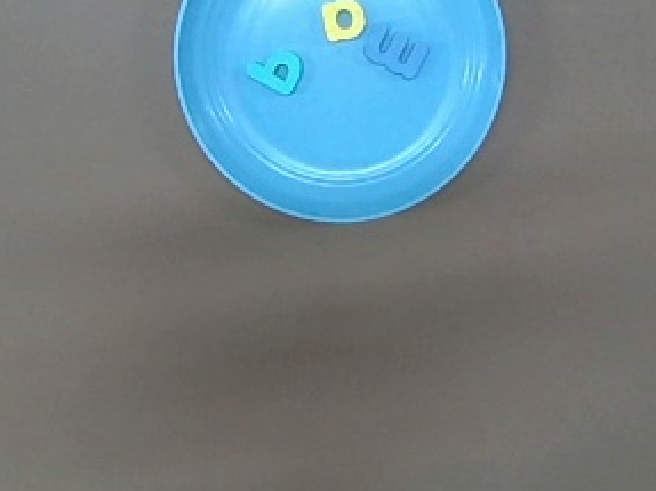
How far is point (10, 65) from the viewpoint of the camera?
0.545 meters

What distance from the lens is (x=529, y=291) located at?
1.923 feet

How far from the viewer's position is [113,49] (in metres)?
0.543

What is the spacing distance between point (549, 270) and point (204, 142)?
238 mm

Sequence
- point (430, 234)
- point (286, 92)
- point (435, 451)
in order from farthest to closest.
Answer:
1. point (435, 451)
2. point (430, 234)
3. point (286, 92)

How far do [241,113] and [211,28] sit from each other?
2.14 inches

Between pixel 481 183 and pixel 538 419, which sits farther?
pixel 538 419

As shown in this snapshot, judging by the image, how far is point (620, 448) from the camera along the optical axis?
0.616 metres

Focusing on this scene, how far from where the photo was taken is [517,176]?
566 millimetres

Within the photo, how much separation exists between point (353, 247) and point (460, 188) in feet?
0.260

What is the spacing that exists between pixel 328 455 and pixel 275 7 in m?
0.303

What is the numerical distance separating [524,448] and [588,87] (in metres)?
0.249

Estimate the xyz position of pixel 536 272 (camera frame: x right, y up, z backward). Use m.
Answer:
(0.136, -0.018, -0.583)

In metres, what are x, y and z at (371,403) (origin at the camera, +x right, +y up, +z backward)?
(0.029, -0.106, -0.607)

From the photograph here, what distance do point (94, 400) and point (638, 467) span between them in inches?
14.81

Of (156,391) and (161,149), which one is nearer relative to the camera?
(161,149)

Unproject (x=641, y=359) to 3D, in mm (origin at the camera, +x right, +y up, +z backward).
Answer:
(211, -76, -600)

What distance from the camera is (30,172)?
1.850ft

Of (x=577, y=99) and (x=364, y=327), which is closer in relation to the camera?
(x=577, y=99)

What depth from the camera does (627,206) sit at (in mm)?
571

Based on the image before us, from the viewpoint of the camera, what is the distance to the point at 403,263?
58.1 cm

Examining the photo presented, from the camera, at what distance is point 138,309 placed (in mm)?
589

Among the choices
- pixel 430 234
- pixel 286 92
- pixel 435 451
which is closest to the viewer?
pixel 286 92
